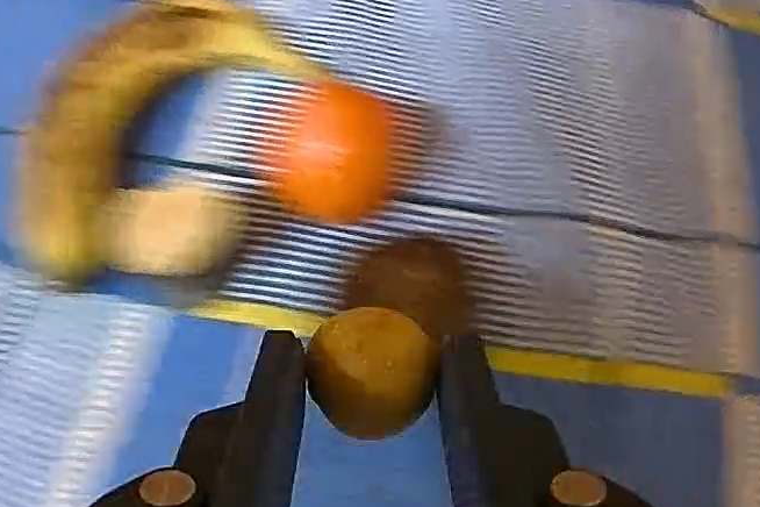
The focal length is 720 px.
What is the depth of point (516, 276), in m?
0.201
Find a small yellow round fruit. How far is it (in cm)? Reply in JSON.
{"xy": [368, 358], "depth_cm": 11.9}
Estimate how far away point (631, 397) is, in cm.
17.7
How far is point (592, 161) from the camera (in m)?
0.224
